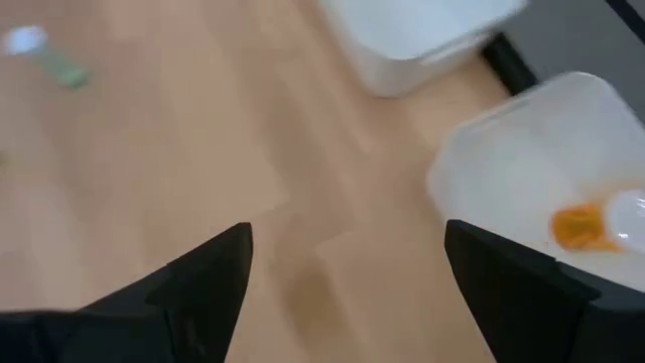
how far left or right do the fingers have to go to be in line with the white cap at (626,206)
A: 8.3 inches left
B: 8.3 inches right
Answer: B: 8.3 inches right
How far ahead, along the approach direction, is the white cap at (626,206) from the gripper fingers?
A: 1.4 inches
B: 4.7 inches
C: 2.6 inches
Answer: B: 4.7 inches
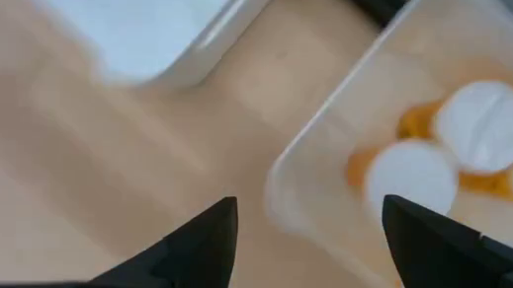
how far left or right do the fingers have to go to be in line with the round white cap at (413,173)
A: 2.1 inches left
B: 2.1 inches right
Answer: B: 2.1 inches right
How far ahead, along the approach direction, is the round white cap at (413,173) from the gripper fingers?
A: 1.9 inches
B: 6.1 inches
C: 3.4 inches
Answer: A: 1.9 inches
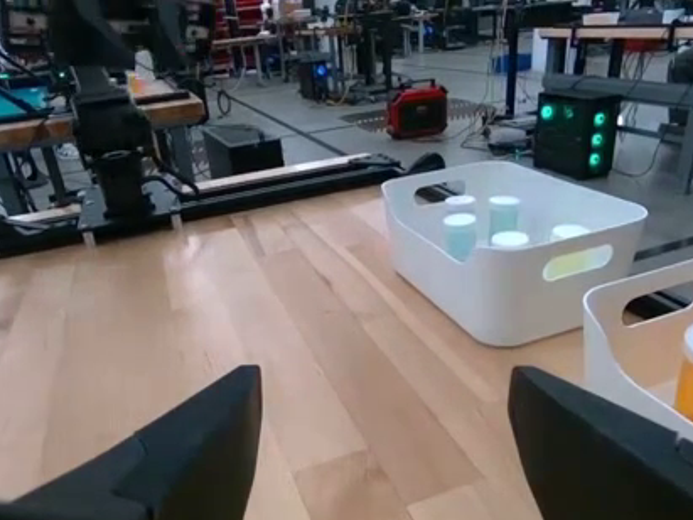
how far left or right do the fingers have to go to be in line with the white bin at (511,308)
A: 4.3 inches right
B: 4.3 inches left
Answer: A: 4.3 inches right
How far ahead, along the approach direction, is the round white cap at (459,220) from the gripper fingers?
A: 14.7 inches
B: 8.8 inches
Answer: A: 14.7 inches
